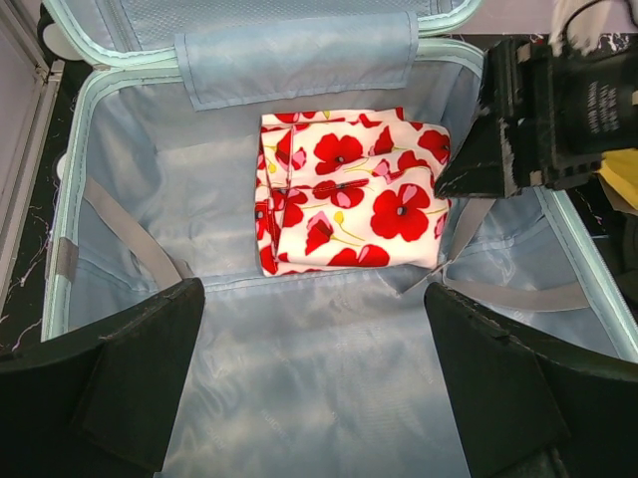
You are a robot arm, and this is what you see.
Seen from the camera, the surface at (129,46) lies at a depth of 39 cm.
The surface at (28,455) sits 6 cm from the camera.
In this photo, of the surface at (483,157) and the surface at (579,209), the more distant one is the surface at (579,209).
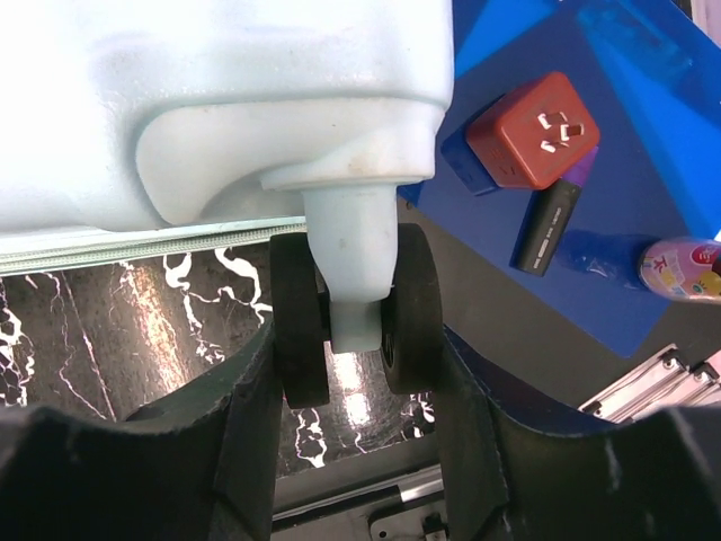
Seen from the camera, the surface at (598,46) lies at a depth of 33 cm.
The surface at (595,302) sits 36 cm from the camera.
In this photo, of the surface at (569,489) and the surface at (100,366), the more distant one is the surface at (100,366).
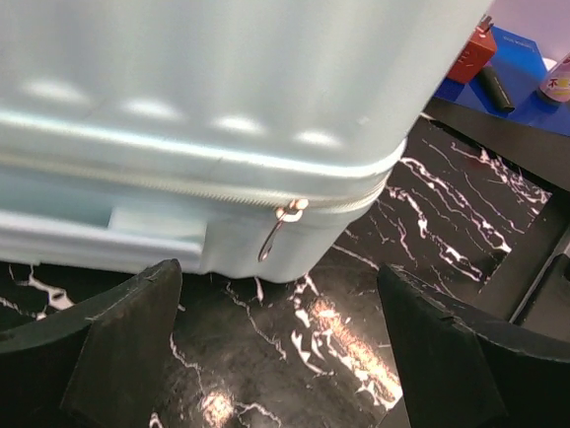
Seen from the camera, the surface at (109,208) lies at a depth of 18 cm.
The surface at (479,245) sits 38 cm from the camera.
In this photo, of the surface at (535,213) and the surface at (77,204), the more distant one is the surface at (535,213).
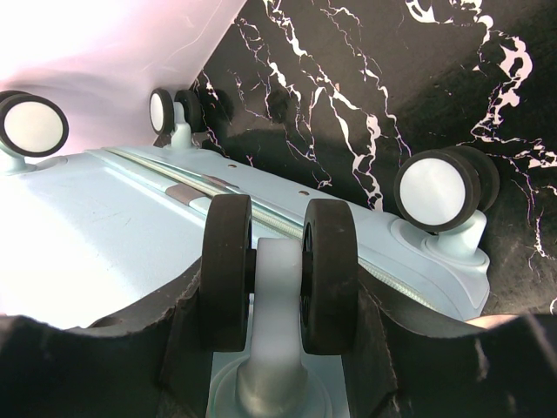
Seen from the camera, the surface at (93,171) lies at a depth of 31 cm.
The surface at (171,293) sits 9 cm from the camera.
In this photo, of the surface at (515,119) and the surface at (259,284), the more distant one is the surface at (515,119).
